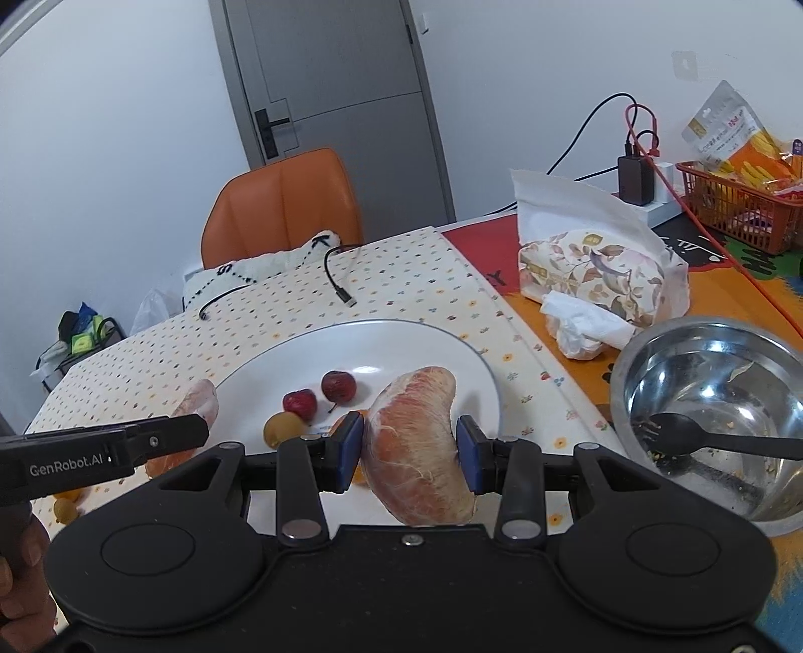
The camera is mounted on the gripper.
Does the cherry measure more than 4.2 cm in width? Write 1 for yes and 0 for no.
0
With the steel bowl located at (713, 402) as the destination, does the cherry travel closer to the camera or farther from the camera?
closer
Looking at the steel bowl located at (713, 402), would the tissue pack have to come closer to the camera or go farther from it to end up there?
closer
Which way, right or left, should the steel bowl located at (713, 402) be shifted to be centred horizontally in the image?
left
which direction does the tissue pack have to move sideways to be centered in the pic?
left
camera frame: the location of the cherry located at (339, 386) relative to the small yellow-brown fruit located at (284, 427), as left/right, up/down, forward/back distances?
3.1 cm to the right, 2.4 cm up, 2.9 cm forward
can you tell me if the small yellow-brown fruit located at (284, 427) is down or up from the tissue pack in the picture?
down
